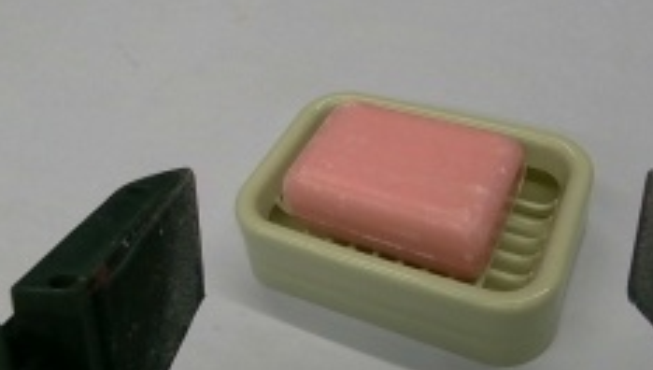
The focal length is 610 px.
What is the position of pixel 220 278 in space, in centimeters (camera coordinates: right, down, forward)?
(-4.2, 3.8, 24.9)

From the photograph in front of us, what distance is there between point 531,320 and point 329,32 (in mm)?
226

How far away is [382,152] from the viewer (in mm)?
219

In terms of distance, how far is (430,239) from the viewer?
199 mm

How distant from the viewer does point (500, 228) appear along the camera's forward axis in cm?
20.6

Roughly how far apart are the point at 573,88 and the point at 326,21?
151mm

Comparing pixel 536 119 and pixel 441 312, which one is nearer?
pixel 441 312

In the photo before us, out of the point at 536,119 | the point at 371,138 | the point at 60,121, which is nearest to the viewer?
the point at 371,138

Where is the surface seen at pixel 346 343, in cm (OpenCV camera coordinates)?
(0.7, 5.7, 22.0)

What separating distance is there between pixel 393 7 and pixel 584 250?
7.92 inches

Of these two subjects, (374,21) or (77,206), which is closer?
(77,206)

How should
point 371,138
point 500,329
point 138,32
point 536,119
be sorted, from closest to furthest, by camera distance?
1. point 500,329
2. point 371,138
3. point 536,119
4. point 138,32

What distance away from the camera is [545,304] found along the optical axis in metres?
0.186

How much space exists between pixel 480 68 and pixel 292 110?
10.1 cm

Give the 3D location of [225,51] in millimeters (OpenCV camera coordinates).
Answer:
(-58, -78, 362)

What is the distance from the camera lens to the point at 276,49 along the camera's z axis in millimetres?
356

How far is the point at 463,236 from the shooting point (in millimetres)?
194

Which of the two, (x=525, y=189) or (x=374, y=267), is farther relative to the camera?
(x=525, y=189)

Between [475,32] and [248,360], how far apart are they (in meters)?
0.219

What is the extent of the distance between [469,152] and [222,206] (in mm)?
118

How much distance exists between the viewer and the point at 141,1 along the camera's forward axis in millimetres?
420

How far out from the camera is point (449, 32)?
34.1 centimetres

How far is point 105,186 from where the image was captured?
299 mm
